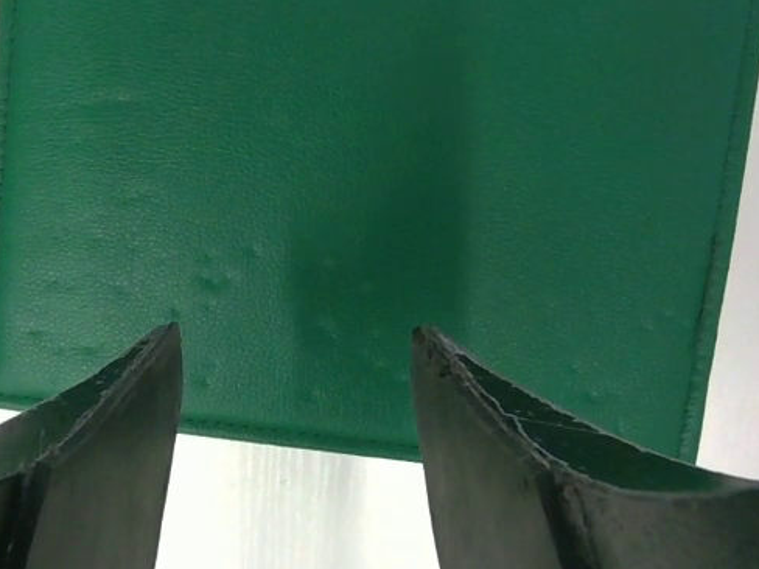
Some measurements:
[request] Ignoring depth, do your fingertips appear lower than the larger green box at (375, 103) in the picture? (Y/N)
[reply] Y
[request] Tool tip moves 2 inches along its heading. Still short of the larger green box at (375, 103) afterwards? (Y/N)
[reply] Y
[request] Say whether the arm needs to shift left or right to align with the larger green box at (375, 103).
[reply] Right
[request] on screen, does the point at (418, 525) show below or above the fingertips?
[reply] Below
